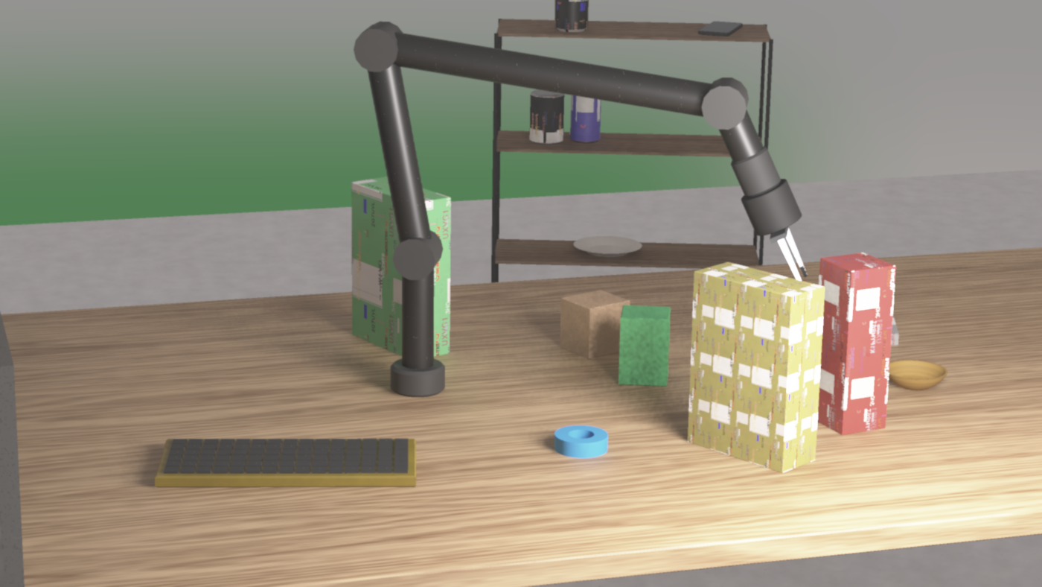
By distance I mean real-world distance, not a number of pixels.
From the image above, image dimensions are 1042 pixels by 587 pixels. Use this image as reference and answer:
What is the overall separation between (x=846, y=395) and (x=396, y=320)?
0.65 metres

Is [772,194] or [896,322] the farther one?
[896,322]

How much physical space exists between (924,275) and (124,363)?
126.7 centimetres

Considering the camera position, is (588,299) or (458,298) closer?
(588,299)

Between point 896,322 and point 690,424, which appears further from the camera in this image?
point 896,322

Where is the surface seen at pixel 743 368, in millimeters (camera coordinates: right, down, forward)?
(265, 89, 2727)

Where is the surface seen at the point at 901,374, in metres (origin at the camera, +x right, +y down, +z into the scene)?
(0.510, 0.108, 3.062)

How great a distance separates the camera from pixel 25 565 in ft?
7.92

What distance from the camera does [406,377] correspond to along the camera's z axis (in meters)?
2.95

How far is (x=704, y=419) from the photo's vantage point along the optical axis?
2.79 metres

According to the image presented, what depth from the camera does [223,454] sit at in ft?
8.85

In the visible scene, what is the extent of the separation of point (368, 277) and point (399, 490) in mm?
581

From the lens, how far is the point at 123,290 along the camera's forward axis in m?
6.54

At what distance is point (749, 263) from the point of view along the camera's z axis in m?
5.01

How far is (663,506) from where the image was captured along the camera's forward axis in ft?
8.55

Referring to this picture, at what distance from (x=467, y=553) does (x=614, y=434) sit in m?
0.42

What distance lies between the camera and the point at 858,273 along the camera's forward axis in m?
2.79
